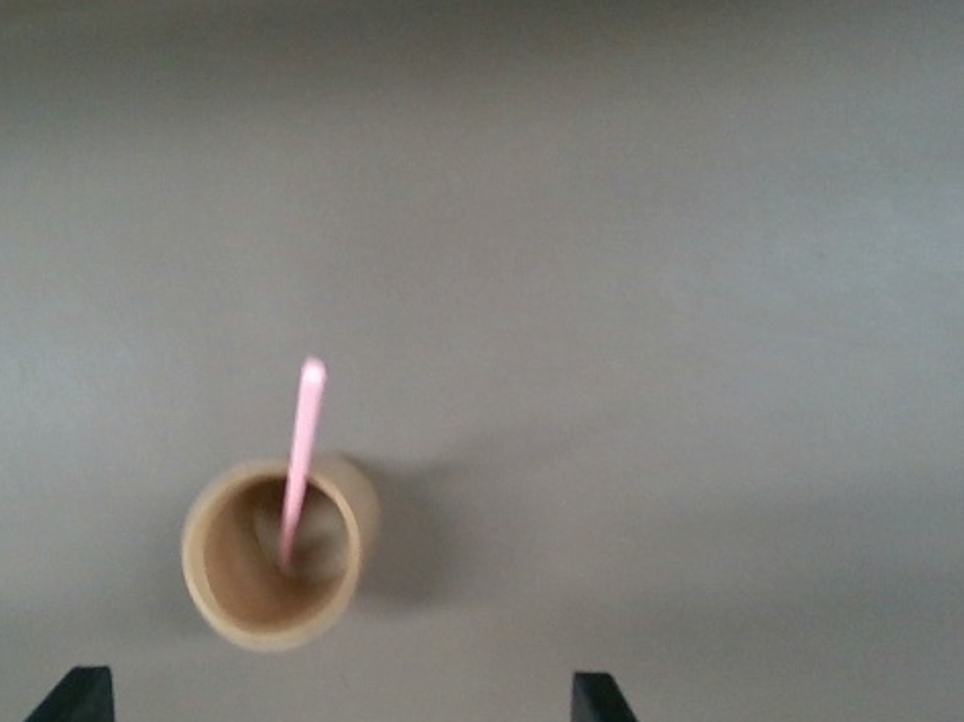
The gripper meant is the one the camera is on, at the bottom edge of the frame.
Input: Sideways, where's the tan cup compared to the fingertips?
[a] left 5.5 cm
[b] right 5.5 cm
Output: a
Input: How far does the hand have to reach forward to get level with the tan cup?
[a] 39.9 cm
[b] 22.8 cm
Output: b
